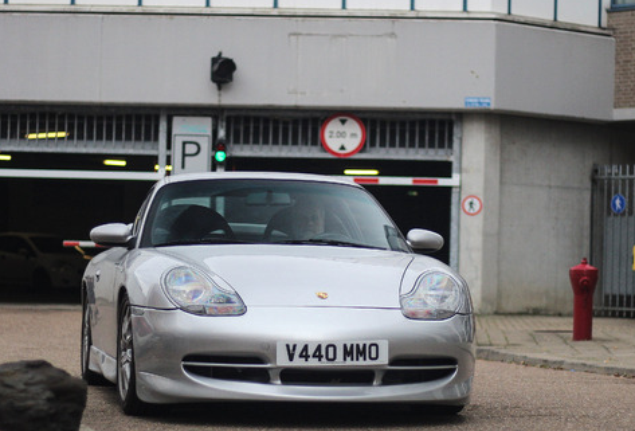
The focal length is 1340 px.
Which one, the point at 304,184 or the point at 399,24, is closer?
the point at 304,184

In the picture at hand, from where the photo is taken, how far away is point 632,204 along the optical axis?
929 inches

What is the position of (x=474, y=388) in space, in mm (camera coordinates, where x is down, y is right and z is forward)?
(1243, 1127, 9581)

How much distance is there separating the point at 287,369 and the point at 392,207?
25732 millimetres

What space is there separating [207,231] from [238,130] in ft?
51.2

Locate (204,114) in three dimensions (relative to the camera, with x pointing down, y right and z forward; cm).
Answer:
(-176, -197, 2353)

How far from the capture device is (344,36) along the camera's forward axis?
2308 cm

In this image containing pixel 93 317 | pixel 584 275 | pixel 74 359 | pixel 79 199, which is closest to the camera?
pixel 93 317

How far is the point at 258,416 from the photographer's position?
7.44m

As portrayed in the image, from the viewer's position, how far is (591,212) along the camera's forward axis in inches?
952

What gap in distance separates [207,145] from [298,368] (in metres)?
16.7

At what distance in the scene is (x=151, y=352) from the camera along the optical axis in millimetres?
7068

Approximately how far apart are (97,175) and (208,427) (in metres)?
16.8

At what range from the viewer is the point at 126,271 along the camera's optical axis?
303 inches

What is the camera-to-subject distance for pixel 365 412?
25.4 ft

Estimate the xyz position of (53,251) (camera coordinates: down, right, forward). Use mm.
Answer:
(834, -6079, 30879)

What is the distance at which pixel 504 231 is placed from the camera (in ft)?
76.7

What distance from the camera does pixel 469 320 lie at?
7.44m

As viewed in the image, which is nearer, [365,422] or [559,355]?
[365,422]

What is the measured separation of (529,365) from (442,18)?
11.4 metres

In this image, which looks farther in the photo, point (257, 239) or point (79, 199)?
point (79, 199)

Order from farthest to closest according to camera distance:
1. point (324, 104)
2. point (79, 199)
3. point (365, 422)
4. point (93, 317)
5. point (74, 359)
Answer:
point (79, 199) > point (324, 104) > point (74, 359) > point (93, 317) > point (365, 422)

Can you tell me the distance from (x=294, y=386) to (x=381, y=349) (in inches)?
19.4
